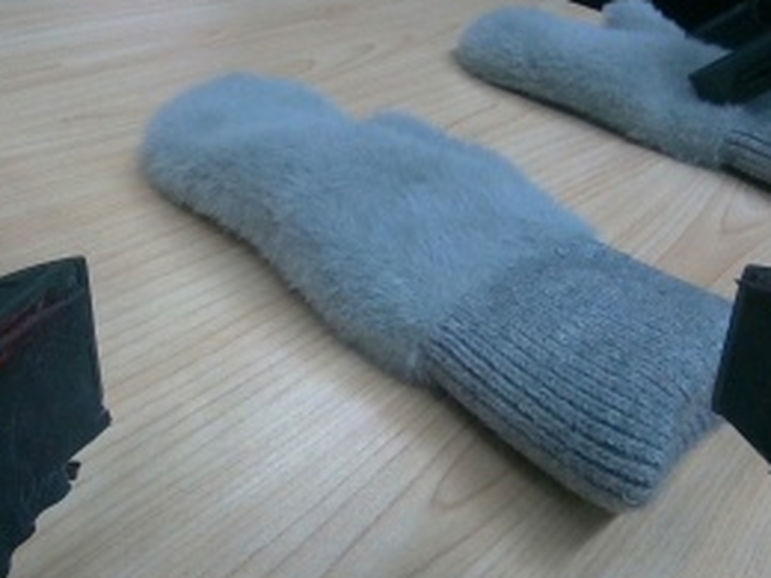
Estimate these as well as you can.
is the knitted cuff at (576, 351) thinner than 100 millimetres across Yes.
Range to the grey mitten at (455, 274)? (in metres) 0.181 metres from the camera.
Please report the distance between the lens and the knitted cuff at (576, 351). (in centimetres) I'd say 15.3 centimetres.
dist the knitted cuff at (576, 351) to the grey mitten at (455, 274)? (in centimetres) Looks like 4.1 centimetres.
